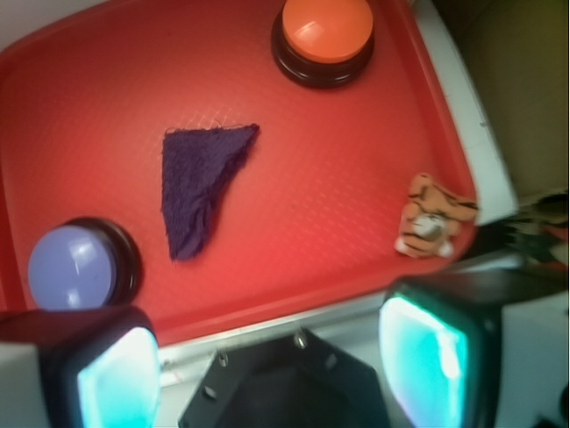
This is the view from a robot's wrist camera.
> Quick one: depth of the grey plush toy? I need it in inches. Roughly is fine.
I don't see any grey plush toy in this image.
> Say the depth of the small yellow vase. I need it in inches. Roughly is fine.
The camera can't see the small yellow vase from here.
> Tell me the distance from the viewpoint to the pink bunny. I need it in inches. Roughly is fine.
I don't see a pink bunny.
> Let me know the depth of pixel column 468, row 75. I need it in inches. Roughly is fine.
10 in
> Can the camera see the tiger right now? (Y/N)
Y
